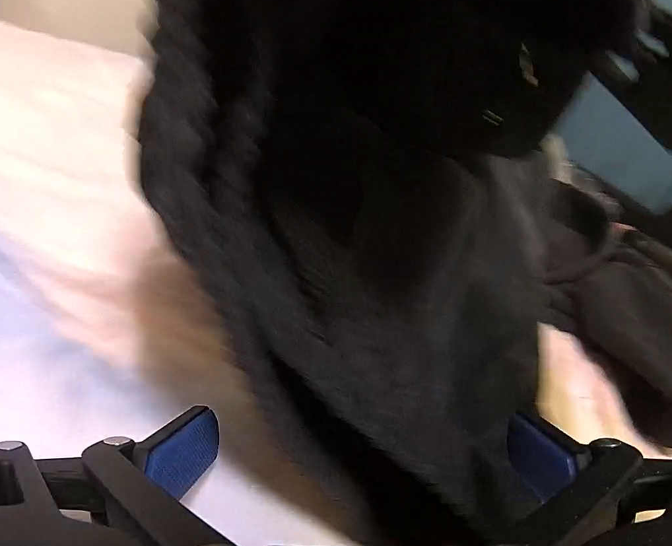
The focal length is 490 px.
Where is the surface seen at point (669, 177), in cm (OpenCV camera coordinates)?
(133.3, -40.0, 162.0)

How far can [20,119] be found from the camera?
31.4 cm

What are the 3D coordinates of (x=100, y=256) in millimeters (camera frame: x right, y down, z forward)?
(-126, -10, 241)

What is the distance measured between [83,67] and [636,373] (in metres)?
0.597

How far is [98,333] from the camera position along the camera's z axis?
0.204 m

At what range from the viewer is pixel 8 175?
0.257 meters

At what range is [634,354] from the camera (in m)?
0.344

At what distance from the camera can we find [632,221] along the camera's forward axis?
1616mm

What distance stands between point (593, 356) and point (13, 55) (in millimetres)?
625

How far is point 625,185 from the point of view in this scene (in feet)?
5.437

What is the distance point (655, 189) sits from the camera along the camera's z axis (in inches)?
65.13

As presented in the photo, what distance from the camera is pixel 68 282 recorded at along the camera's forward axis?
0.217 m

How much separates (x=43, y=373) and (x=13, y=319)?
34mm

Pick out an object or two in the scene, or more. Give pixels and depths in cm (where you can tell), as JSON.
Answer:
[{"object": "dark garment", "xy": [368, 150]}, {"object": "pale bed", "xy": [4, 223], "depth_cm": 22.5}]
